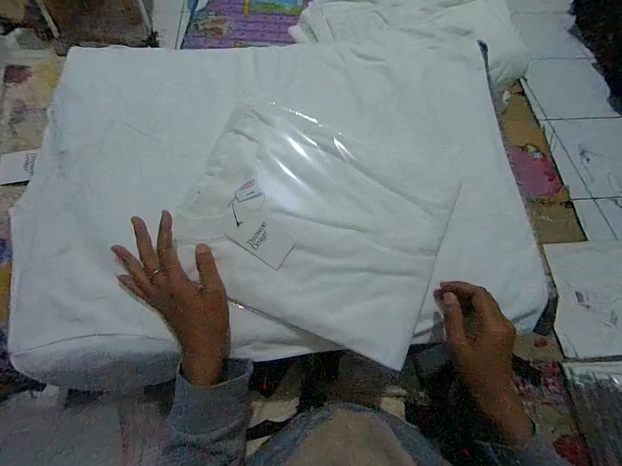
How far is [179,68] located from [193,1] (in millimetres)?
1039

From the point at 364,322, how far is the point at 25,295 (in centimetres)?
37.6

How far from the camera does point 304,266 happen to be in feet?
1.164

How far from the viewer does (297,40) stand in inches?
34.62

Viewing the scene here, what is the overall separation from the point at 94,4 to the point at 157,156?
1131mm

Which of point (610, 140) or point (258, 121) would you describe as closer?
point (258, 121)

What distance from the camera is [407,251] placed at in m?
0.371

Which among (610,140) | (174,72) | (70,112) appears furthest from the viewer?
(610,140)

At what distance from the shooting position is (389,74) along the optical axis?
0.447 m

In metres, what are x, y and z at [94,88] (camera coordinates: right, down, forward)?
(-0.301, -0.201, 0.414)

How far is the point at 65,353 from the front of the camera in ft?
0.964

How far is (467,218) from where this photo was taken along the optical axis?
398 mm

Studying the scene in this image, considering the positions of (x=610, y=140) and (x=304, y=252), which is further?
(x=610, y=140)

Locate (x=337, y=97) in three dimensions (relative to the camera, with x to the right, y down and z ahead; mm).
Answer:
(40, -202, 439)

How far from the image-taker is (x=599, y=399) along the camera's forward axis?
1.683 feet

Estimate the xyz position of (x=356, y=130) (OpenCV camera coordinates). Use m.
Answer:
(0.066, -0.147, 0.421)

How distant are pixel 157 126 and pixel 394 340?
1.367 feet

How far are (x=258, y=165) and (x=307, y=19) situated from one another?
0.704 m

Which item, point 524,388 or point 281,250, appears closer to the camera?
point 281,250

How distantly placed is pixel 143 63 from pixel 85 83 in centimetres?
8.3

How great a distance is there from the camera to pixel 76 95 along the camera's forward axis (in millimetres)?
404

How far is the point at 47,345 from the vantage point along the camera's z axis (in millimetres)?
296

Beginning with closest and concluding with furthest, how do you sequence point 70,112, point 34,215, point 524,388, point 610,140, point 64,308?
point 64,308
point 34,215
point 70,112
point 524,388
point 610,140
